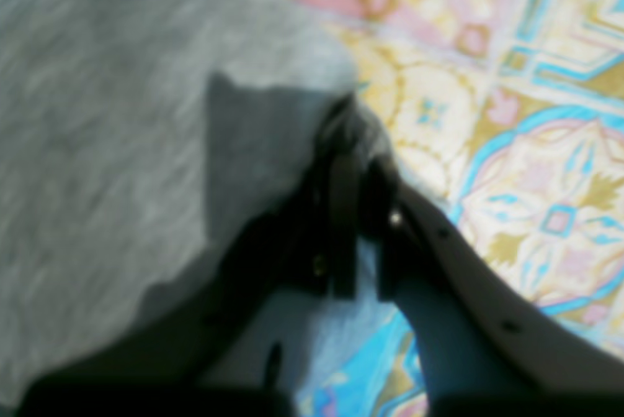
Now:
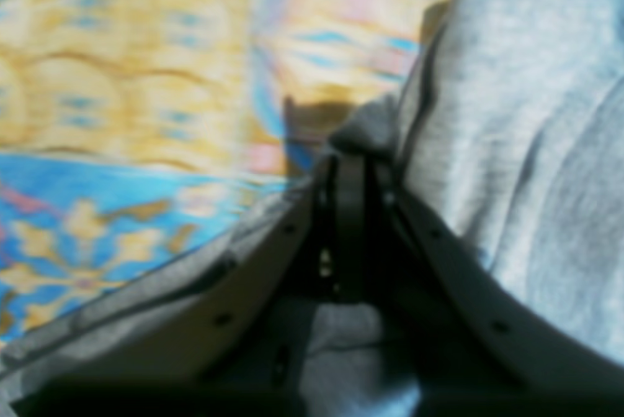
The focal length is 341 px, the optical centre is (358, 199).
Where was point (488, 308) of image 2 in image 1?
on the gripper
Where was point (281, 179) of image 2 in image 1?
hidden
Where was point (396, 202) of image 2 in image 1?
on the gripper
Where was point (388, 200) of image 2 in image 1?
on the gripper
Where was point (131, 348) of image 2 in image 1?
on the gripper
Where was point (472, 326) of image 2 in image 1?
on the gripper
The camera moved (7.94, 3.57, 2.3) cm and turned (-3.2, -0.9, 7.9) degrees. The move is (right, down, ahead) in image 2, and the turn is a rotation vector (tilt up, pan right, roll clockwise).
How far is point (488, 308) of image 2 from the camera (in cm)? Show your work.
Same point in image 1: it moves with the camera, so can't triangulate
Depth ≈ 6.0 cm
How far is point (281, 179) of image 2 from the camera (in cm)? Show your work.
Same point in image 1: hidden, so can't triangulate
Depth ≈ 11.6 cm
